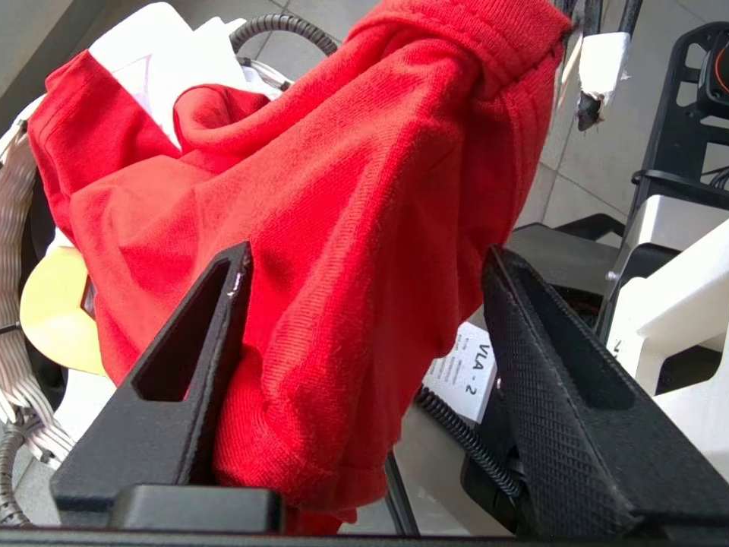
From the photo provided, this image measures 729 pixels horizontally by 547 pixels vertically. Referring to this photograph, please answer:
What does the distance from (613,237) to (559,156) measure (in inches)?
13.79

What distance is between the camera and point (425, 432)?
0.540 m

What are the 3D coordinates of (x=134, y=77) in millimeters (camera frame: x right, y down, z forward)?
(-188, -160, 388)

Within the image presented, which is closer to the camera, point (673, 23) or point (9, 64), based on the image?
point (9, 64)

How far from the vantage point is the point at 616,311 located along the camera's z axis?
0.462 metres

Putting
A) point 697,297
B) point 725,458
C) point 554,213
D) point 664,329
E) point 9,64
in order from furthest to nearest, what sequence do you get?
point 554,213, point 9,64, point 664,329, point 697,297, point 725,458

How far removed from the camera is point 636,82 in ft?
3.839

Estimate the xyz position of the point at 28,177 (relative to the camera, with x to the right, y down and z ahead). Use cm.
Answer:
(-28.3, -8.1, 39.2)

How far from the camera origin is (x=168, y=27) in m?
0.400

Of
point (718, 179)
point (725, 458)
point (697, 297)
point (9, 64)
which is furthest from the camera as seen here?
point (9, 64)

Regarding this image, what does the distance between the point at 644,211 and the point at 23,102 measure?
2.583 feet

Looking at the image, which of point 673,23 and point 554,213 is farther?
point 673,23

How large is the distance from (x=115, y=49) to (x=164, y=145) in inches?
3.60

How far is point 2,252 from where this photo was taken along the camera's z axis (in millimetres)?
377

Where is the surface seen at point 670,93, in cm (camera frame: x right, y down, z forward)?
(31.2, -18.4, 53.0)

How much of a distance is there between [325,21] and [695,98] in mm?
614

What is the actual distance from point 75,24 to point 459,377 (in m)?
0.733

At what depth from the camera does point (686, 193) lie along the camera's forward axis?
19.17 inches

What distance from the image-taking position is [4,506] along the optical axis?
11.16 inches

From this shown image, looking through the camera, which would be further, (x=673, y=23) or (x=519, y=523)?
(x=673, y=23)

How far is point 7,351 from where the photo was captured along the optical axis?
362 mm

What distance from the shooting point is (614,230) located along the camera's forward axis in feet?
2.458

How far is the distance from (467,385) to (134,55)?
18.38 inches
